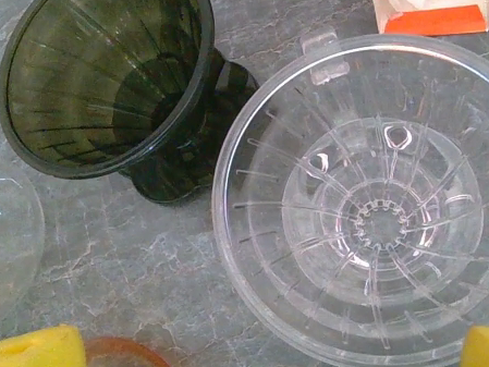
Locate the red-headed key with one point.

I can't see the red-headed key here.

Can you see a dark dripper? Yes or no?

Yes.

